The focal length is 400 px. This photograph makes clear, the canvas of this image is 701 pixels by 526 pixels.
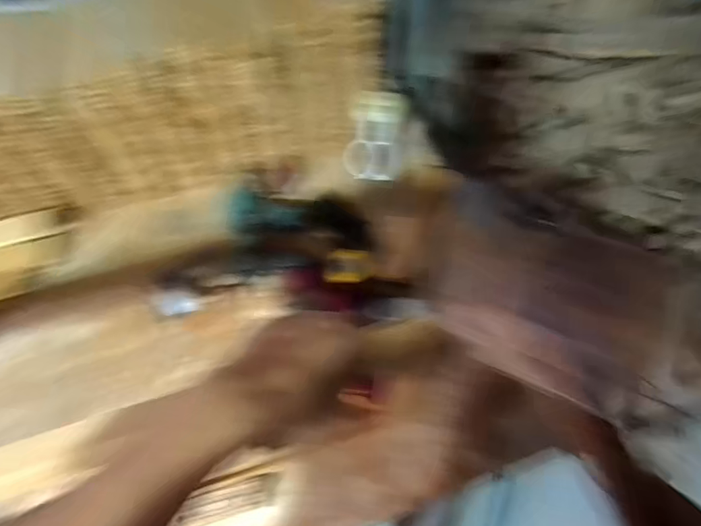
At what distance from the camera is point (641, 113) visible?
117.5 cm

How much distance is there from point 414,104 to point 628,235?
82.6 centimetres

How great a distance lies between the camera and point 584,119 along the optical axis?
1348 mm

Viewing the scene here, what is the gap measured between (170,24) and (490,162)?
1353mm

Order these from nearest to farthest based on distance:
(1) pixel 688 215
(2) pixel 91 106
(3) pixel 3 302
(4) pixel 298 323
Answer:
(4) pixel 298 323 → (2) pixel 91 106 → (3) pixel 3 302 → (1) pixel 688 215

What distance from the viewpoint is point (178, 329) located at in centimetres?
76.8

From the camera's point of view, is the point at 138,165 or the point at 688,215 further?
the point at 688,215

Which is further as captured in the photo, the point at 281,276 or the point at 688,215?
the point at 688,215

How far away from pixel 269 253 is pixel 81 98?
1.485ft

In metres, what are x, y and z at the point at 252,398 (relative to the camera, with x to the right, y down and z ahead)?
(-0.061, 0.084, 0.247)

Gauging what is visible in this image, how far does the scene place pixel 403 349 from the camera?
31.0 centimetres

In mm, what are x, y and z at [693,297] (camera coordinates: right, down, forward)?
(1329, 135, 1588)

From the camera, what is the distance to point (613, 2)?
4.053ft

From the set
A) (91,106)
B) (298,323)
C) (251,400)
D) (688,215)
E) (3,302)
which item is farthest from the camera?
(688,215)

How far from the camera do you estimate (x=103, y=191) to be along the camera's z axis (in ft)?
3.020

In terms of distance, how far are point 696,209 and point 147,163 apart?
149.6 cm

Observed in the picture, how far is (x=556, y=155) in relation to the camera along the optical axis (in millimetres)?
1456

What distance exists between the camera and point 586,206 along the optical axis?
1.441m

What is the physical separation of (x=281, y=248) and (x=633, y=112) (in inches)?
44.73

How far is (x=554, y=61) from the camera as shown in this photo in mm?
1425

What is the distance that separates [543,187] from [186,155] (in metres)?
1.287

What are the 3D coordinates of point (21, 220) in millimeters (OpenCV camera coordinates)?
(-748, -95, 892)

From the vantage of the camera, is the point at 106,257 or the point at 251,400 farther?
the point at 106,257
